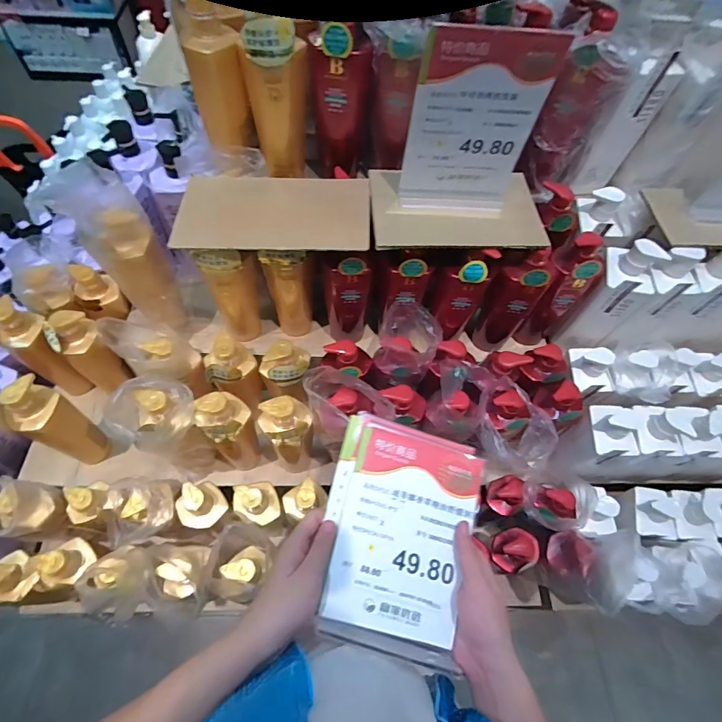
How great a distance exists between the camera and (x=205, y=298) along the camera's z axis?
0.846m

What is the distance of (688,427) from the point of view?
0.627m

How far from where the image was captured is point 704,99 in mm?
565

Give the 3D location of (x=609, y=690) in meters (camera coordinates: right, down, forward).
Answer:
(0.821, 1.089, 1.363)

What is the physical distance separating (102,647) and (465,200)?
1692mm

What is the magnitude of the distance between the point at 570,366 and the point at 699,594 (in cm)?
40.6

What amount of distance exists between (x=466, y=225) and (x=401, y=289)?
0.434 feet

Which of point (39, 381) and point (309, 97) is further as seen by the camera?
point (39, 381)

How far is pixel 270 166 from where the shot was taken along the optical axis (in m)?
0.650

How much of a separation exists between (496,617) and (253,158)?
66.4cm

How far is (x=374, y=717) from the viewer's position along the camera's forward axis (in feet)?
1.027

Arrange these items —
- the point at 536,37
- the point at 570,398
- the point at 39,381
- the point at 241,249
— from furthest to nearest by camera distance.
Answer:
the point at 39,381 → the point at 570,398 → the point at 241,249 → the point at 536,37

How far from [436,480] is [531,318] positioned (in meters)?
0.409

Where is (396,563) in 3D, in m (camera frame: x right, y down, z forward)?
(0.038, 0.218, 0.445)

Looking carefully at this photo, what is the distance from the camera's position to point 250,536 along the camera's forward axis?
633mm

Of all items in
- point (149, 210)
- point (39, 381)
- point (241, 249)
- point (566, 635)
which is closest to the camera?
point (241, 249)

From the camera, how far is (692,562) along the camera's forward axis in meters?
0.679

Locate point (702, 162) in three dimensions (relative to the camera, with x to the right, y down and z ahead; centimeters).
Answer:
(52.2, -30.4, 63.1)

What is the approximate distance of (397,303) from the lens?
0.661 metres

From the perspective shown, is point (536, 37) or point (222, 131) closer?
point (536, 37)

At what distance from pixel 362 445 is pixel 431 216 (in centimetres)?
34.2

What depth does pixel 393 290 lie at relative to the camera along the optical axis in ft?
2.127

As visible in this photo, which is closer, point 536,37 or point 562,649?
point 536,37
